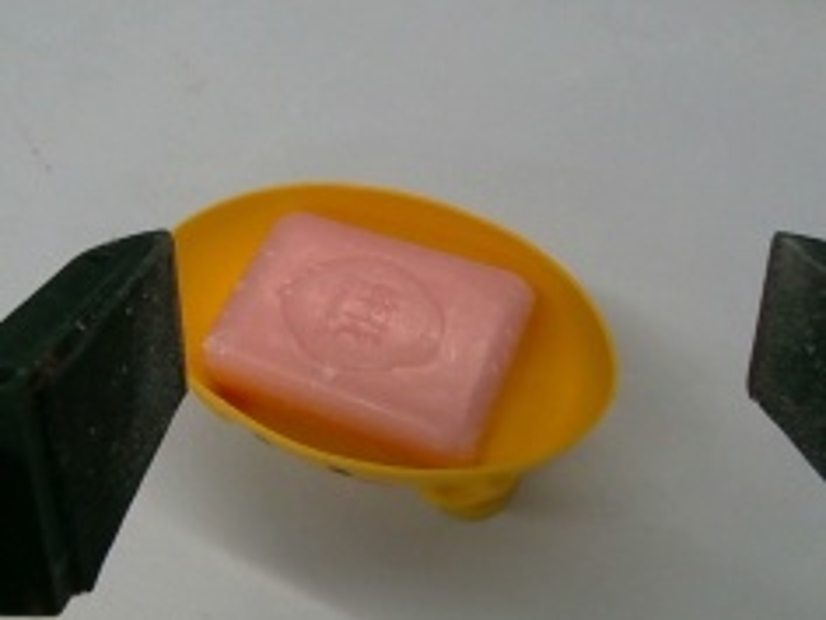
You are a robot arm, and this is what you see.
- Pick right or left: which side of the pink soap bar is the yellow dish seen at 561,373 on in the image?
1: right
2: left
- 1
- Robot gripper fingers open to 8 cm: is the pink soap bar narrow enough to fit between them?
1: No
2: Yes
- 2
